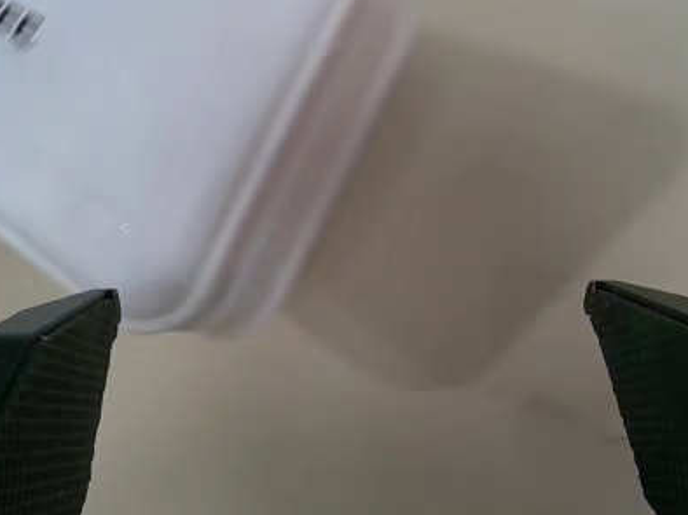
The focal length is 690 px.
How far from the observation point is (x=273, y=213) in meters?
0.134

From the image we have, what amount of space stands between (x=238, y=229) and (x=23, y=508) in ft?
0.222

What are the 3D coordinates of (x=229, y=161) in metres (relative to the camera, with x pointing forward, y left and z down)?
(0.121, 0.020, -0.017)

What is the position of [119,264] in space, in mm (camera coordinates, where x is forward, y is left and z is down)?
(125, 41, 1)

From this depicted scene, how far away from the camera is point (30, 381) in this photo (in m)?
0.068

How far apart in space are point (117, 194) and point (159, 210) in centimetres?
1.1

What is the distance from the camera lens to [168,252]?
0.400 ft

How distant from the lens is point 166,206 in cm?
12.4

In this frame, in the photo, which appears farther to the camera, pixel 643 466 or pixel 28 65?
pixel 28 65

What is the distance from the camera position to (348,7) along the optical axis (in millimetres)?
123

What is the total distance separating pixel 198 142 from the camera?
0.124 m

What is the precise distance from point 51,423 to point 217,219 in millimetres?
55

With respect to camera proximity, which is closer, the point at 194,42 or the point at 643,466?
the point at 643,466

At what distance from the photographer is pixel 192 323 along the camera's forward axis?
13.1 cm

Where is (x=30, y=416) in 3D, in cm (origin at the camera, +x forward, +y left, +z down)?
(6.8, 3.2, 1.6)

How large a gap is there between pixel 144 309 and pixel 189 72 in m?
0.045

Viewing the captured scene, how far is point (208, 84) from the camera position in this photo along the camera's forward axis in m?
0.125

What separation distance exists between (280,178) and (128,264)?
3.2cm

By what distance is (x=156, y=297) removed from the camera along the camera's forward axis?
0.124 metres

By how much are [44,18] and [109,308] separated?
0.085 m
